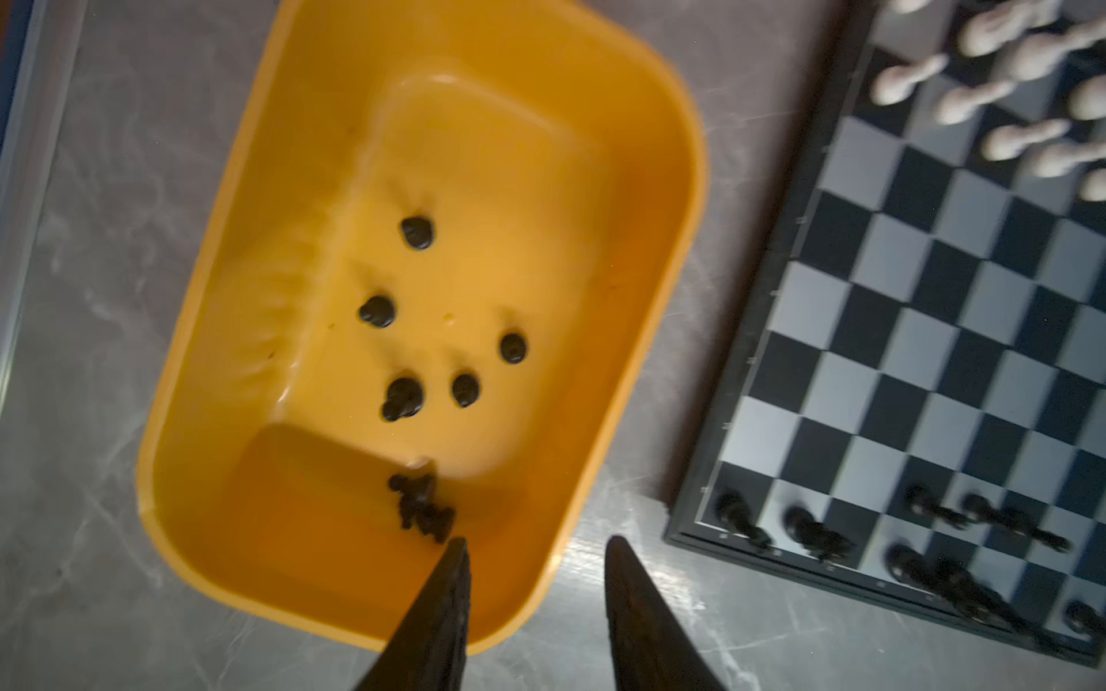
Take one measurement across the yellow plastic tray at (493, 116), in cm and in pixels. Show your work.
True size: about 16.4 cm
Edges: (205, 239), (633, 380)
Size in the image = sqrt((633 - 205)^2 + (380 - 239)^2) = 451 px
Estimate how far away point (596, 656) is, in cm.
24.3
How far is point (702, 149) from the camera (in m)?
0.150
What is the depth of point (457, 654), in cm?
8.0
